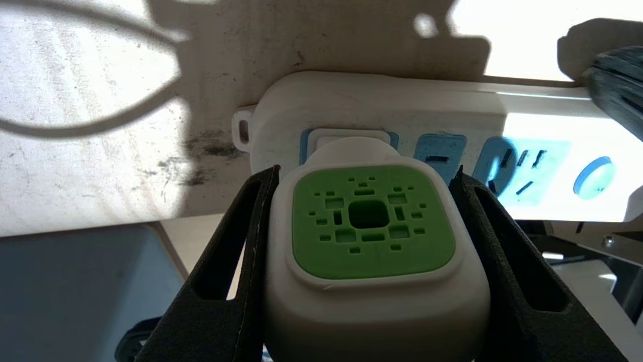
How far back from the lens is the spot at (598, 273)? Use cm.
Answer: 33.3 centimetres.
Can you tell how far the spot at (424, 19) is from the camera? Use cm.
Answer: 15.6 centimetres.
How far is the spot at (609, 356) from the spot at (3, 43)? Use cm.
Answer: 20.5 centimetres.
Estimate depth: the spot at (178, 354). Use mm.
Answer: 66 millimetres.
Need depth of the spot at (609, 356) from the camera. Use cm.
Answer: 6.2 centimetres.
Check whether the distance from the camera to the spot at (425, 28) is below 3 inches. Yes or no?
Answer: No.
